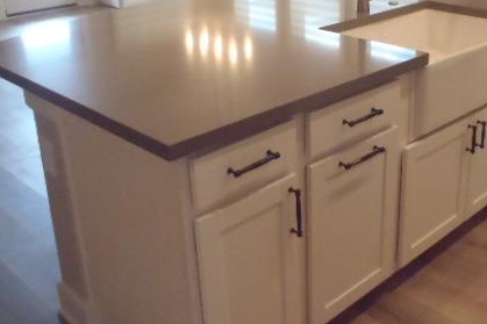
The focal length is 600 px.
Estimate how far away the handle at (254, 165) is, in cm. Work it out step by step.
Edges: (228, 175), (279, 152)
Real span: about 14.0 cm
Span in the image = sqrt((279 - 228)^2 + (175 - 152)^2) = 56 px
Distance = focal length * real span / span in the image = 600 * 14.0 / 56 = 150.0 cm
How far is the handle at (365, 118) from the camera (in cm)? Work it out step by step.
Edges: (343, 125), (383, 109)
Real span: about 12.9 cm
Span in the image = sqrt((383 - 343)^2 + (125 - 109)^2) = 43 px
Distance = focal length * real span / span in the image = 600 * 12.9 / 43 = 180.0 cm
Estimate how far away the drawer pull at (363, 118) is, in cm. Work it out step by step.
Edges: (342, 125), (383, 109)
Real span: about 12.9 cm
Span in the image = sqrt((383 - 342)^2 + (125 - 109)^2) = 44 px
Distance = focal length * real span / span in the image = 600 * 12.9 / 44 = 175.9 cm
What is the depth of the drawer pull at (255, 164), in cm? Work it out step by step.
Edges: (228, 174), (279, 152)
Real span: about 13.9 cm
Span in the image = sqrt((279 - 228)^2 + (174 - 152)^2) = 56 px
Distance = focal length * real span / span in the image = 600 * 13.9 / 56 = 148.9 cm
